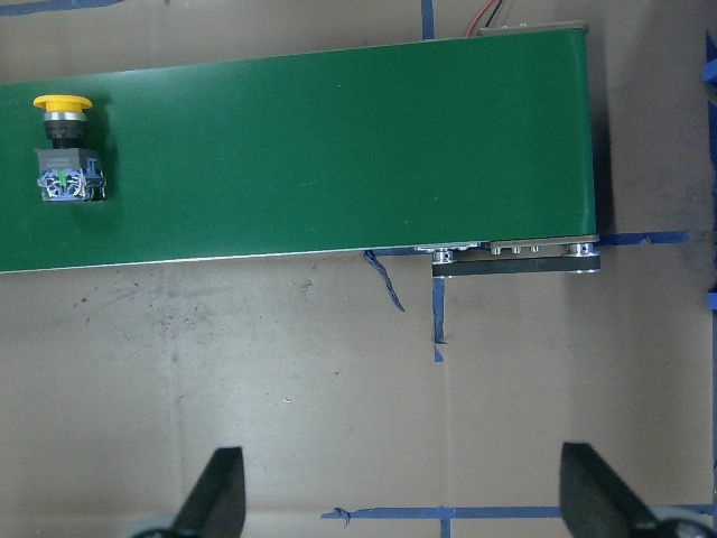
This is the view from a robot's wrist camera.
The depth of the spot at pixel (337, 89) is 38.9 centimetres.
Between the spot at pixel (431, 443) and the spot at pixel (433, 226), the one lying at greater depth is the spot at pixel (431, 443).
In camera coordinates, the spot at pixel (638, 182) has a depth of 44.4 centimetres.
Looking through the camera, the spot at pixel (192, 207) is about 40.1 centimetres away.
